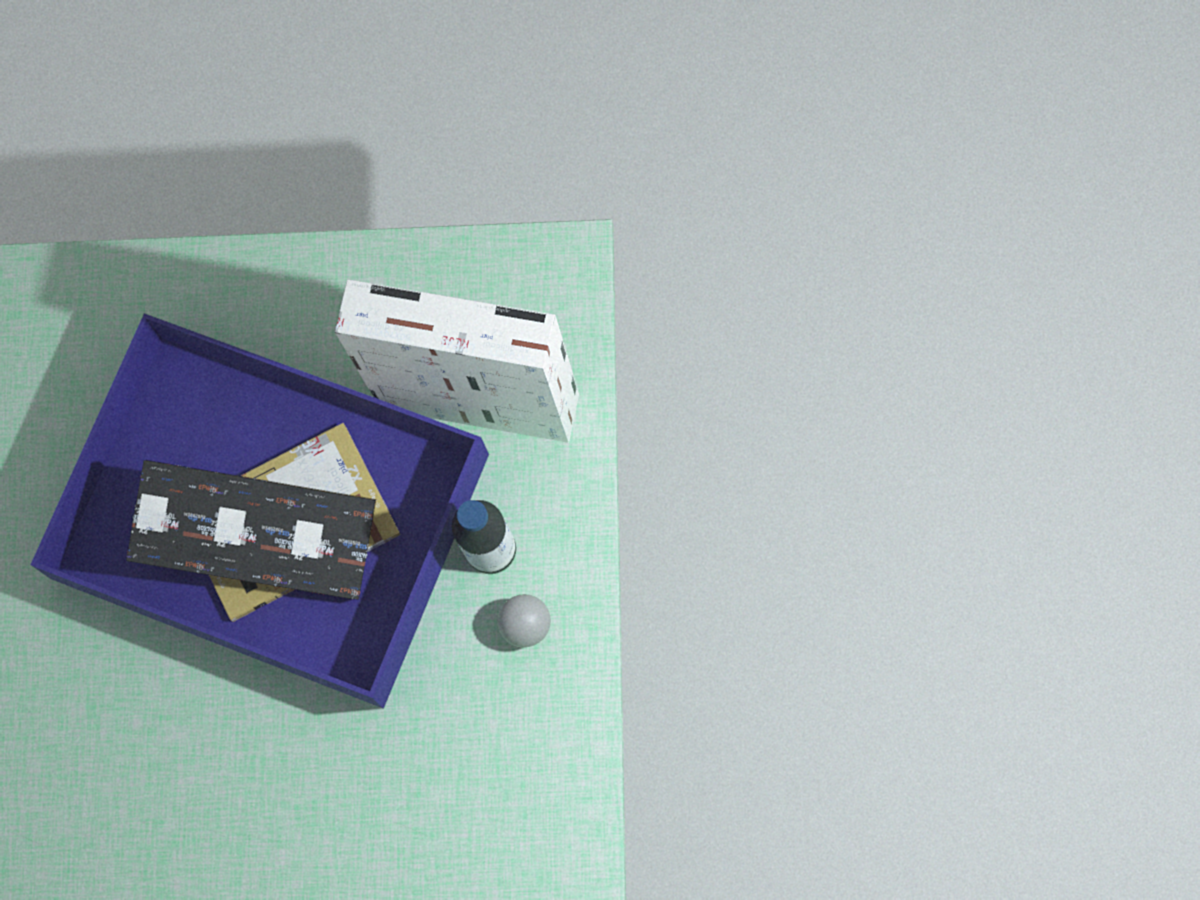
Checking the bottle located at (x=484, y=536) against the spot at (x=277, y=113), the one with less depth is the bottle located at (x=484, y=536).
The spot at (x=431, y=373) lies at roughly 2.6 m from the camera.
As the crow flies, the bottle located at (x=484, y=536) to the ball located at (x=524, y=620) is 0.1 m.
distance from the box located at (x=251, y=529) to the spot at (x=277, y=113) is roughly 1.1 m
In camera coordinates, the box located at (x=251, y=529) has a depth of 2.7 m.
